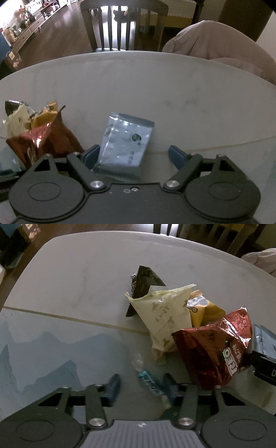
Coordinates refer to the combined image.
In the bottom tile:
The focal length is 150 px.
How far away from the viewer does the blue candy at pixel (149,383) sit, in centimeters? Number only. 15.8
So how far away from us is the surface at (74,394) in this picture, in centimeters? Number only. 8.8
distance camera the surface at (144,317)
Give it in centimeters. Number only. 15.0
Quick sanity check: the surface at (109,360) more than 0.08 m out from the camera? yep
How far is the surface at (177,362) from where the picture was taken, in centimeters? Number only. 16.7
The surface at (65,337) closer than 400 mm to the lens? yep
